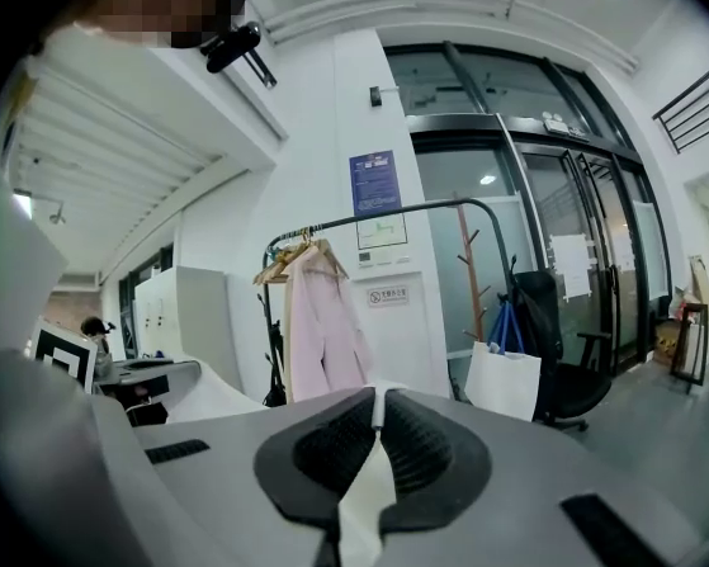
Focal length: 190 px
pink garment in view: Yes
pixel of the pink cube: Pink cube not found
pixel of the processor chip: Processor chip not visible
